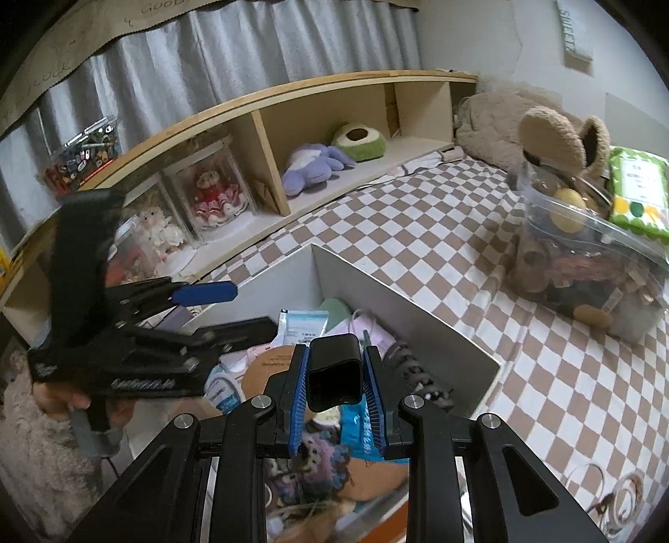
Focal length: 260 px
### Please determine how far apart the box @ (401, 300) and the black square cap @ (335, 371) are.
154 mm

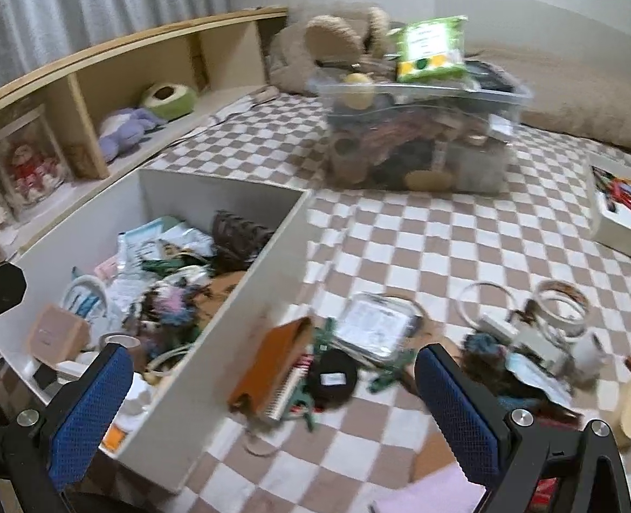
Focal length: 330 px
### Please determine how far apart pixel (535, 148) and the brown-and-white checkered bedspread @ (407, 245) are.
532 mm

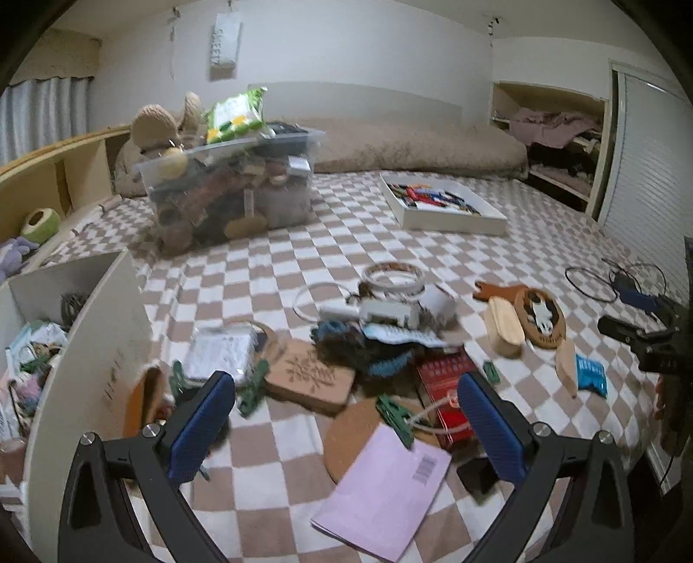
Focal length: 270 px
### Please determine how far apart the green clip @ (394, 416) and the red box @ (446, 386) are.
51 mm

